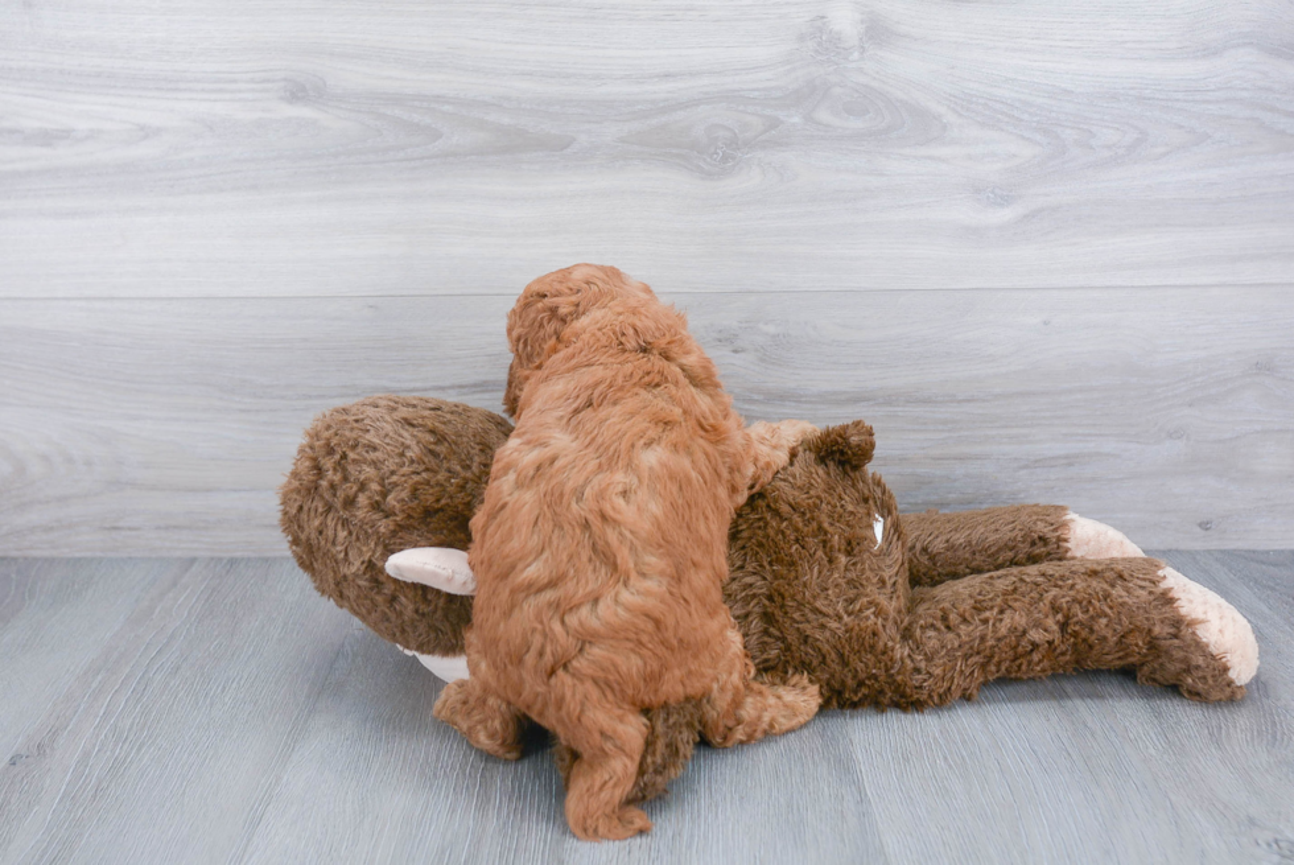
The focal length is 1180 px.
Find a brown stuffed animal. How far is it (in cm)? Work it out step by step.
Position in the image: (783, 575)
Opposite edges: (281, 502), (1252, 641)
Size in pixels = sqrt((1252 - 281)^2 + (641 - 502)^2) = 981 px
True size ≈ 53.0 cm
Distance from the camera = focal length * true size / size in pixels = 1180 * 53.0 / 981 = 63.8 cm
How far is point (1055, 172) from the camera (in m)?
0.734
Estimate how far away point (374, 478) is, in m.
0.604
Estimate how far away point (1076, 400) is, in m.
0.780
